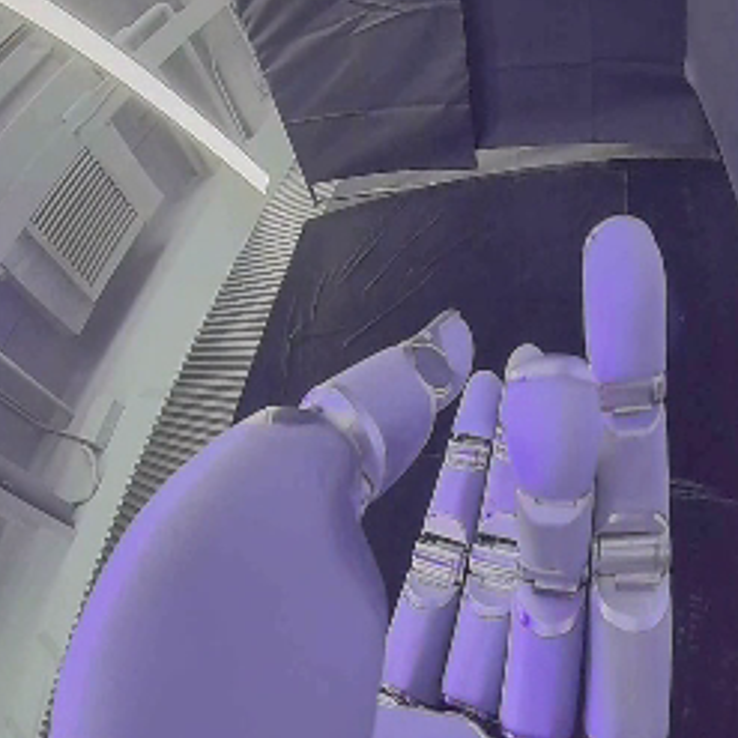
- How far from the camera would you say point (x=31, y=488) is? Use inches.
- 42.3 inches
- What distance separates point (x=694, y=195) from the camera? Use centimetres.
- 83.7 centimetres
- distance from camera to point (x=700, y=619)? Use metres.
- 0.490 metres
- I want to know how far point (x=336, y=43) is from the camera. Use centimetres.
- 103.6 centimetres
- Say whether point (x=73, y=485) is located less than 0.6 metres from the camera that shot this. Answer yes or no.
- No
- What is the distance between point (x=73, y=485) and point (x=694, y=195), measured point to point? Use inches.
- 78.8 inches
